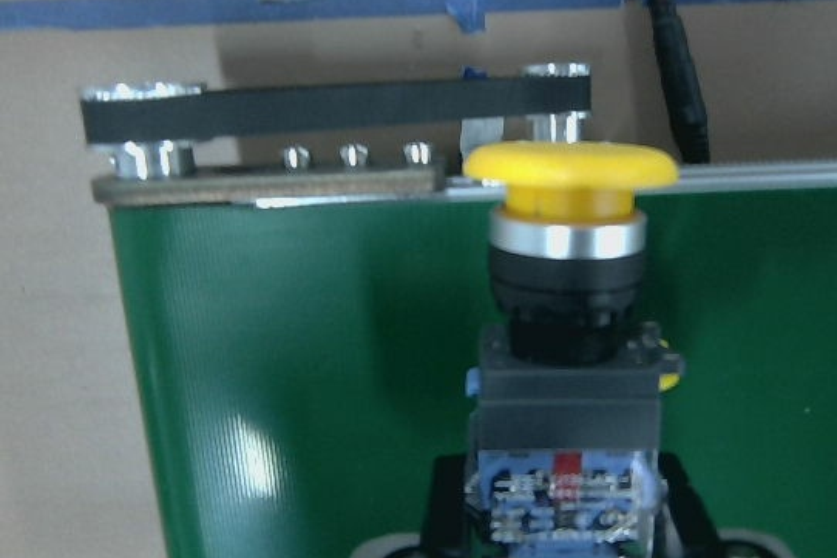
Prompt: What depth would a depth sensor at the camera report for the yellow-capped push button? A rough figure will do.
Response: 12 cm

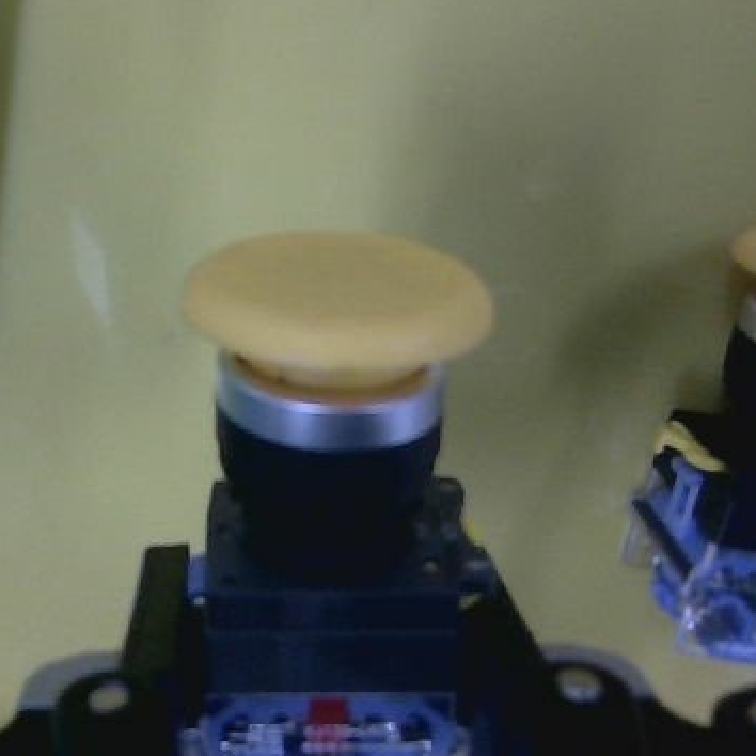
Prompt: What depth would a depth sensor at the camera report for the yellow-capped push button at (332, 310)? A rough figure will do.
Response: 13 cm

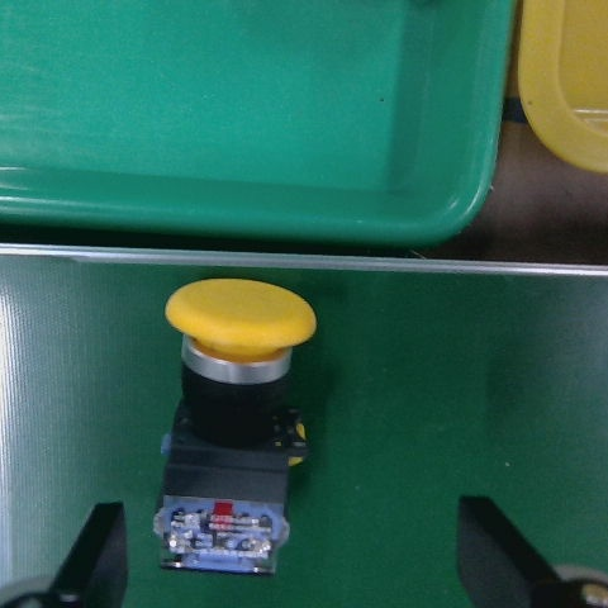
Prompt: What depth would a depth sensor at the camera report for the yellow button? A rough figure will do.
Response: 15 cm

